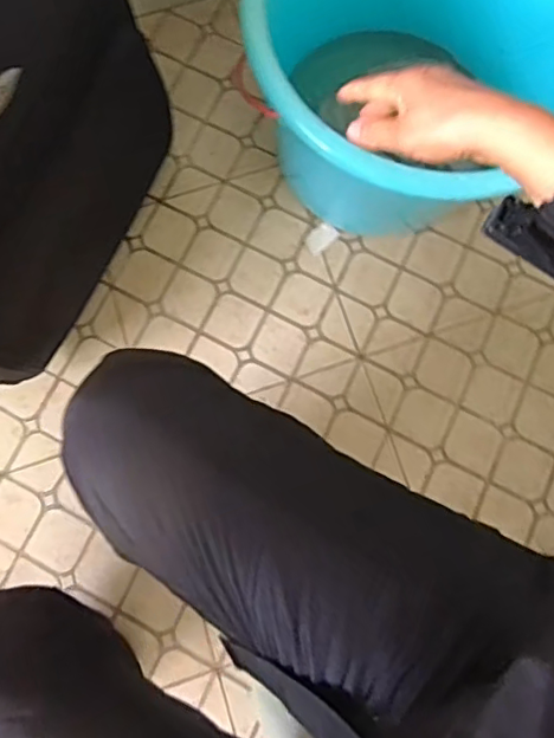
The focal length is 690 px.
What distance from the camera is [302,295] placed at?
97.6 cm

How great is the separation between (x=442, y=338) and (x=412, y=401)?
0.319 ft

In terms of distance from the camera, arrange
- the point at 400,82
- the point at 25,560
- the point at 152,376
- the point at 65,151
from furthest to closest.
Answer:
the point at 25,560 > the point at 65,151 > the point at 152,376 > the point at 400,82

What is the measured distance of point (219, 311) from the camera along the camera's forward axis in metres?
0.961

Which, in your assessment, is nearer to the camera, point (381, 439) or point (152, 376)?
point (152, 376)

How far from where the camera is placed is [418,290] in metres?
0.979

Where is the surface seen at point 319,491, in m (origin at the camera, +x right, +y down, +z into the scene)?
(0.029, 0.082, 0.518)

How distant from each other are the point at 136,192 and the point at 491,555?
57.7 cm

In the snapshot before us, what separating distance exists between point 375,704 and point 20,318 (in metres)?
0.427

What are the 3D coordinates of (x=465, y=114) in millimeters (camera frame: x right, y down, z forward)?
(123, -167, 432)

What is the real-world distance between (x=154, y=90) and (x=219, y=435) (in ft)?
1.428

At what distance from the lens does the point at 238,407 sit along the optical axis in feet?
1.801

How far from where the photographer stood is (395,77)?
47.9 cm

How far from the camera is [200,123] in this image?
98.3 cm

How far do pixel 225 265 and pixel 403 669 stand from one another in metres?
0.617

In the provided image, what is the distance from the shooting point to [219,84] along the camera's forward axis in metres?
0.991

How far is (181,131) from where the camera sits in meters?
0.977

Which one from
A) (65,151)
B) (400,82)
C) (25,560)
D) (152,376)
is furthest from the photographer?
(25,560)

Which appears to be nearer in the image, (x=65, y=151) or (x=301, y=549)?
(x=301, y=549)

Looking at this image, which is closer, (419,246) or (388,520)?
(388,520)

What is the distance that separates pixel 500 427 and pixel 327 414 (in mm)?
231

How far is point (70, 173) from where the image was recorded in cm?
61.0

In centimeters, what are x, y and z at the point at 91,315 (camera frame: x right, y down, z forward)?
(-26.0, -7.9, 95.2)
